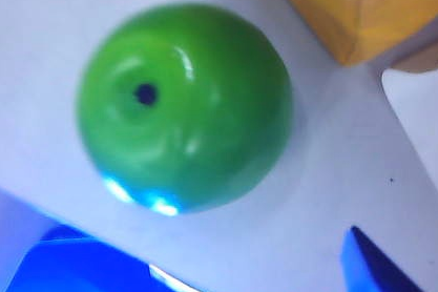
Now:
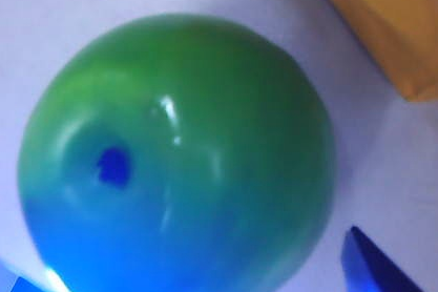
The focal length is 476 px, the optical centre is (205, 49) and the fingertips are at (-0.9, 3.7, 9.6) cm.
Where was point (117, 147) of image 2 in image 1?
[148, 82]
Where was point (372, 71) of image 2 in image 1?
[320, 50]
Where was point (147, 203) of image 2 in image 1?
[168, 116]
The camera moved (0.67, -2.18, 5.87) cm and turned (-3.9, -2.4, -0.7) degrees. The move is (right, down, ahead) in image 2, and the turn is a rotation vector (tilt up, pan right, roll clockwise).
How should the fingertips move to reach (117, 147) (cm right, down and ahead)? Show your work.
Same point in image 1: (148, 82)
Lens distortion: small
With the camera's turn undone = (148, 82) rotated by (3.9, 2.4, 0.7) degrees = (168, 49)
Parallax in y = 49 - 147 = -98 px
Pixels from centre = 49 - 49 = 0 px
Depth = (focal length * move down - pixels from centre * move ahead) / parallax = (476 * (-2.18) - 0 * 5.87) / (-98) = (-1037.68 - 0) / (-98) = -1037.68 / (-98) = 10.6 cm
Right of the camera = (x - centre x) * depth / focal length = (117 - 205) * 10.6 / 476 = -2.0 cm
Down from the camera = (y - centre y) * depth / focal length = (147 - 49) * 10.6 / 476 = 2.2 cm
Offset = (right, down, depth) - fingertips = (-2.0, 2.2, 10.6) - (-0.9, 3.7, 9.6) = (-1.1, -1.5, 1.0) cm
Between the fingers? no
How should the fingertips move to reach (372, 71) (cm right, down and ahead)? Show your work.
Same point in image 1: (320, 50)
Lens distortion: small
With the camera's turn undone = (320, 50) rotated by (3.9, 2.4, 0.7) degrees = (342, 19)
Parallax in y = 19 - 71 = -52 px
Pixels from centre = 19 - 49 = -30 px
Depth = (focal length * move down - pixels from centre * move ahead) / parallax = (476 * (-2.18) - (-30) * 5.87) / (-52) = (-1037.68 - (-176.1)) / (-52) = -861.58 / (-52) = 16.6 cm
Right of the camera = (x - centre x) * depth / focal length = (372 - 205) * 16.6 / 476 = 5.8 cm
Down from the camera = (y - centre y) * depth / focal length = (71 - 49) * 16.6 / 476 = 0.8 cm
Offset = (right, down, depth) - fingertips = (5.8, 0.8, 16.6) - (-0.9, 3.7, 9.6) = (6.7, -2.9, 7.0) cm
Between the fingers? no
